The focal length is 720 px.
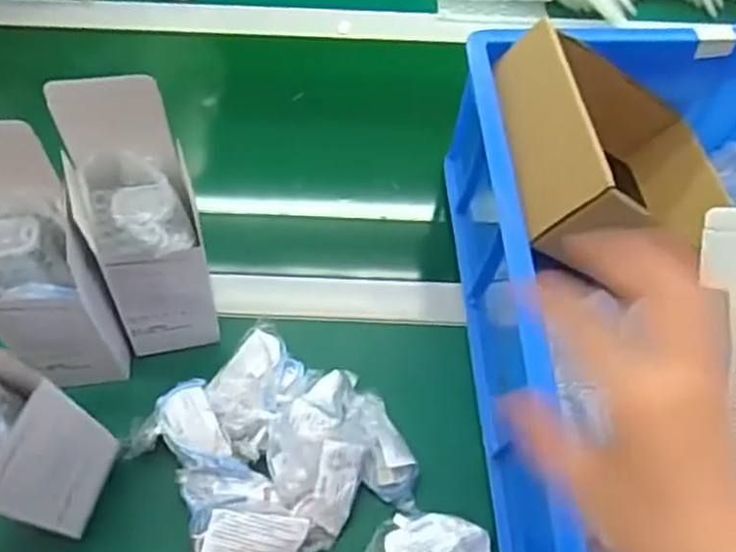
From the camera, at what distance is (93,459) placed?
1.629 feet

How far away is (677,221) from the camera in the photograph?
0.639 metres

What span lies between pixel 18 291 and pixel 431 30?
536 mm

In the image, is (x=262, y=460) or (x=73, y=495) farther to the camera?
(x=262, y=460)

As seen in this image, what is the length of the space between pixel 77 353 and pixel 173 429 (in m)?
0.093

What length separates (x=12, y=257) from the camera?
46.0 centimetres

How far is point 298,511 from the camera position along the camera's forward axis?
0.535m

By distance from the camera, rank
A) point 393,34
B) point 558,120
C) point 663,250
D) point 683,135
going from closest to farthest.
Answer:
point 663,250
point 558,120
point 683,135
point 393,34

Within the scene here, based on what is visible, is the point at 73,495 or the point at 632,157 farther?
the point at 632,157

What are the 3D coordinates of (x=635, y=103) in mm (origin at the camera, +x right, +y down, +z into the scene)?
(241, -157, 662)

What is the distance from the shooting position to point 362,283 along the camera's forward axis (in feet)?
2.187

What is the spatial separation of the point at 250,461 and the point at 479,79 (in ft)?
1.119

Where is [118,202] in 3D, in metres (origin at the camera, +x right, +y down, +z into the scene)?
(-0.168, -0.050, 0.474)

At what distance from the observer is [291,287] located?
26.11 inches

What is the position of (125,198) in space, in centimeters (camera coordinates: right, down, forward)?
(-16.3, -5.2, 47.2)

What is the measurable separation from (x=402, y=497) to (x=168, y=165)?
30.3 cm

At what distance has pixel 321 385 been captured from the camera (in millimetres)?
568

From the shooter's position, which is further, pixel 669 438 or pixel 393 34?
pixel 393 34

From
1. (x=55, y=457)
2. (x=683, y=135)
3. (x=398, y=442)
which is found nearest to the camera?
(x=55, y=457)

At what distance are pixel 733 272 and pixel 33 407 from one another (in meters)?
0.444

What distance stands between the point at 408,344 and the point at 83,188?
0.302 metres

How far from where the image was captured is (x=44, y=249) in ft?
1.546

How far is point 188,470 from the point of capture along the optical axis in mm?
544
